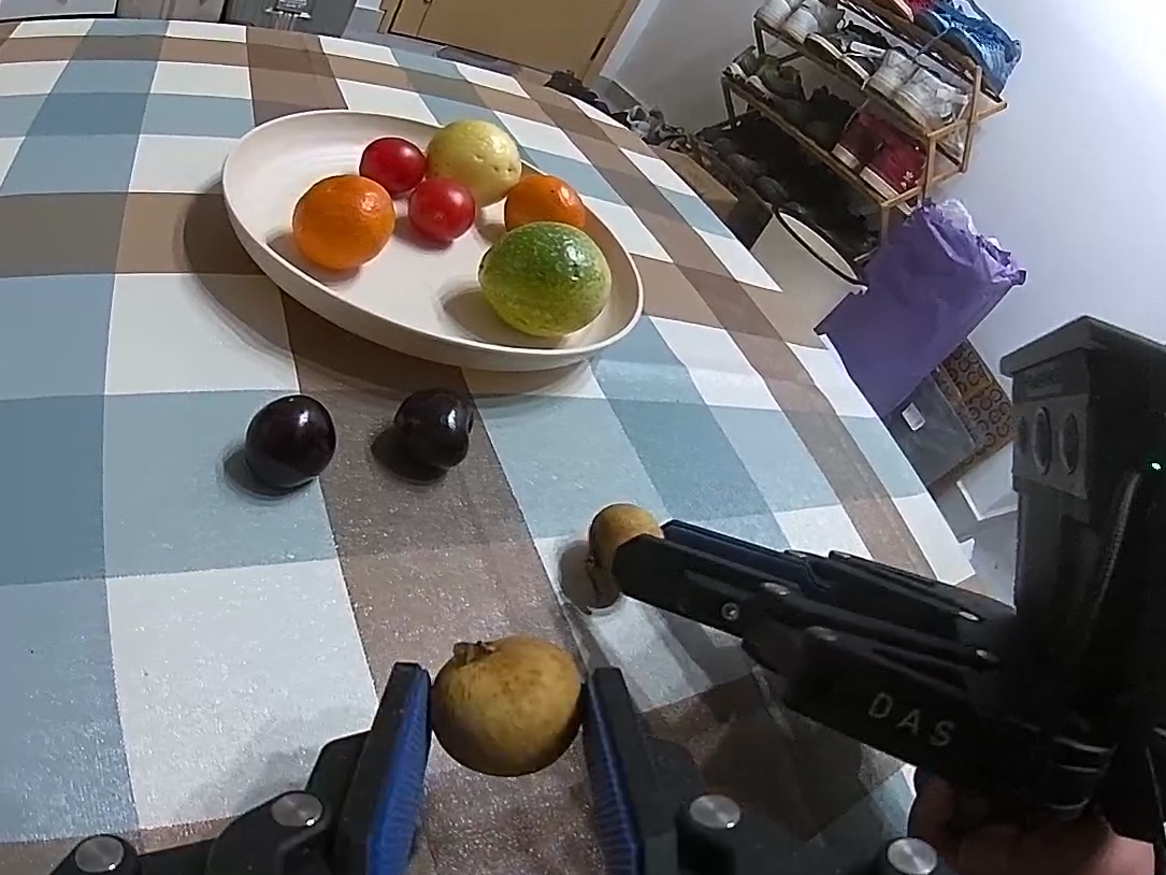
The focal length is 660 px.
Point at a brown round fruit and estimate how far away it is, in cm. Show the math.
Pixel: (503, 705)
Edges: (431, 705), (579, 705)
Span in the image = 579 - 431 = 148 px
Real span ~ 2.7 cm
Depth = focal length * real span / span in the image = 660 * 2.7 / 148 = 12.0 cm
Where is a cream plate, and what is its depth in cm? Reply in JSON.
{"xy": [419, 303], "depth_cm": 25.5}
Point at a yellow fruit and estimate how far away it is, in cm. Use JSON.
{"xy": [473, 153], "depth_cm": 28.2}
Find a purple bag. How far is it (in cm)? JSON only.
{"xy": [933, 278], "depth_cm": 110.8}
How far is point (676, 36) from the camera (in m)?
1.966
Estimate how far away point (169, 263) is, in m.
0.217
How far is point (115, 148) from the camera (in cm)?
24.7
